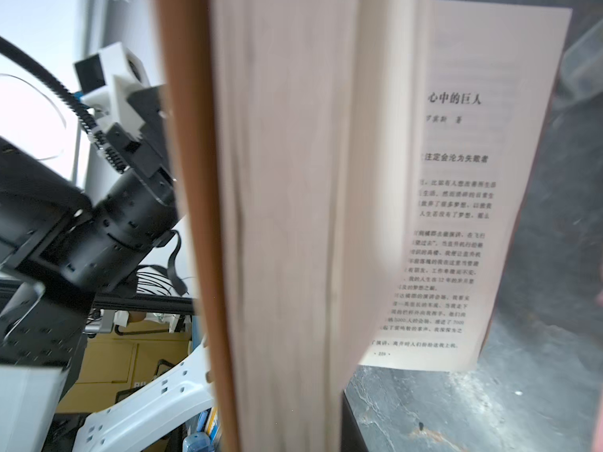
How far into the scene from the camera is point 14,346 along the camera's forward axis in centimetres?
20.3

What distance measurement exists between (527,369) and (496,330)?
0.098 ft

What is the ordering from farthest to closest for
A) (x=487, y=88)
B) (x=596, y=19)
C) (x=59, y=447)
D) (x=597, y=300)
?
(x=59, y=447), (x=596, y=19), (x=597, y=300), (x=487, y=88)

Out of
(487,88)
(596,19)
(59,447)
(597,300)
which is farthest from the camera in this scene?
(59,447)

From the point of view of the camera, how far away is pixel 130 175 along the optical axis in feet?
0.65

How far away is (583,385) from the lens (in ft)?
0.60

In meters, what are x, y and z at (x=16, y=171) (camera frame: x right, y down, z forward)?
(-0.197, -0.035, 0.175)

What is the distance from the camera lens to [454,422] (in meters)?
0.24

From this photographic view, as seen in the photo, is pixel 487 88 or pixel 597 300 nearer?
pixel 487 88

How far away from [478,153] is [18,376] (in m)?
0.37

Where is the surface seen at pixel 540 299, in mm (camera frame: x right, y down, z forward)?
(181, 52, 210)

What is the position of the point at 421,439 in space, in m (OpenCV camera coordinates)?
(0.114, 0.191, 0.259)

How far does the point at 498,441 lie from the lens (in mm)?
212

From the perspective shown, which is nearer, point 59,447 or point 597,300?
point 597,300

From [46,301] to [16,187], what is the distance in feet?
0.27

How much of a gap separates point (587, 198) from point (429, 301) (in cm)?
14.4

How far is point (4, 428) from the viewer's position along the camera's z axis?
0.759 feet

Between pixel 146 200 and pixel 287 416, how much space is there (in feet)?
0.62

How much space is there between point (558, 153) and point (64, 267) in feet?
1.32

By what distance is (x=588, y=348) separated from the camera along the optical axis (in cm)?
18.4

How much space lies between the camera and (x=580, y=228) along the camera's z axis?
7.88 inches

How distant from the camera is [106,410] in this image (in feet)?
1.08

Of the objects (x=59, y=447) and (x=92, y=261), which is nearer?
(x=92, y=261)
